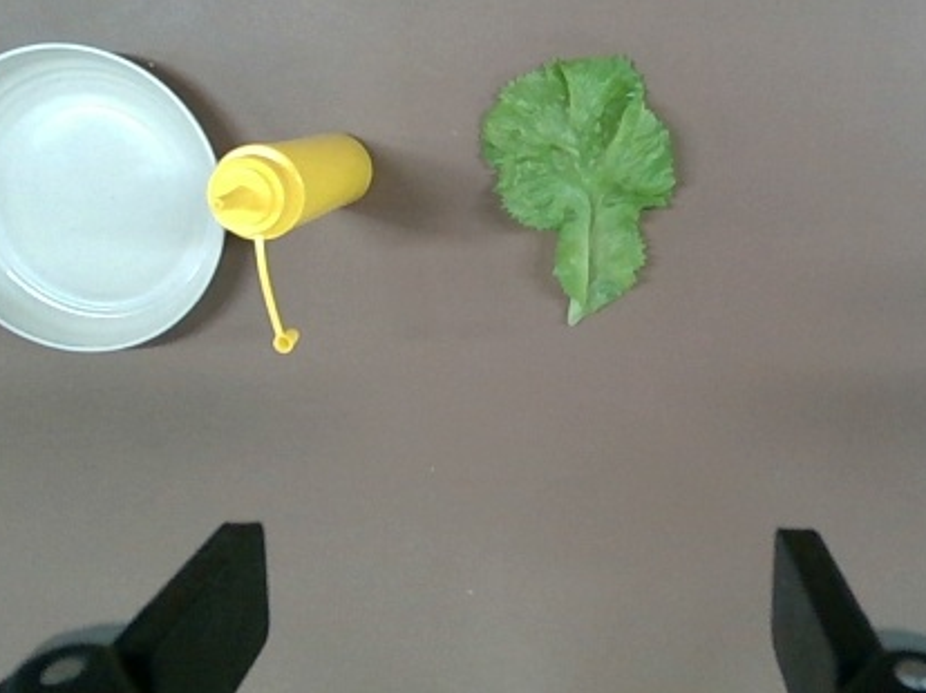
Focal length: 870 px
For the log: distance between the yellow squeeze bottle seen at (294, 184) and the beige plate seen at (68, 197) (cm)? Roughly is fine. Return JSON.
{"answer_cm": 24}
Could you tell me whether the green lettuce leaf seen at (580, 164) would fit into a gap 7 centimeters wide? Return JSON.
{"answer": false}
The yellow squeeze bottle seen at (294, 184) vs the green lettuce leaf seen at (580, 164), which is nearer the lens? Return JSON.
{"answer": "yellow squeeze bottle"}
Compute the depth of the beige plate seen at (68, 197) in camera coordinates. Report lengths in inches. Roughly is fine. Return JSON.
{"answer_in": 22}
